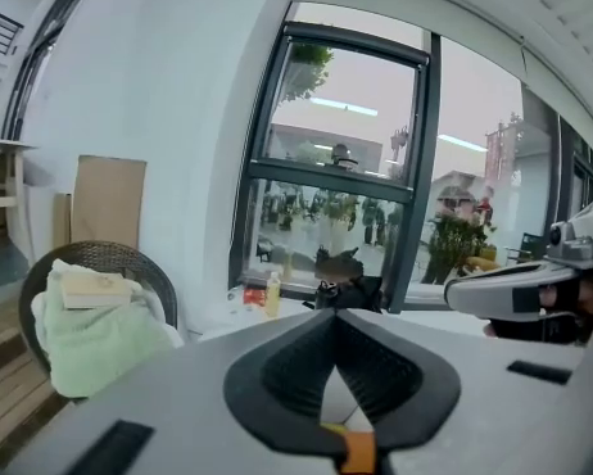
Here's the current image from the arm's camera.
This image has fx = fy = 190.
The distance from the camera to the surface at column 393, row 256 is one hundred centimetres.
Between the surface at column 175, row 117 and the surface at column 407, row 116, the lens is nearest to the surface at column 175, row 117.
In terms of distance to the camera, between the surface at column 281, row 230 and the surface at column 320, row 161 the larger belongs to the surface at column 281, row 230.
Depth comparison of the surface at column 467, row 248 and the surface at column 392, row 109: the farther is the surface at column 467, row 248.
